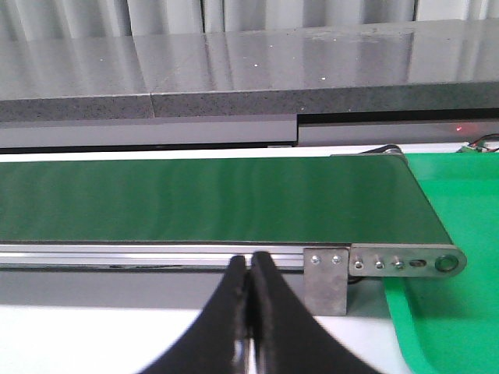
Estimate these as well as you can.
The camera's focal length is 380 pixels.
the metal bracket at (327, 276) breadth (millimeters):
34
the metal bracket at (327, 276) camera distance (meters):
0.299
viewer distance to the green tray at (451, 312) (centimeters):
30.9
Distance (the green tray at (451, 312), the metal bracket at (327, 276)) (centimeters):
10.5
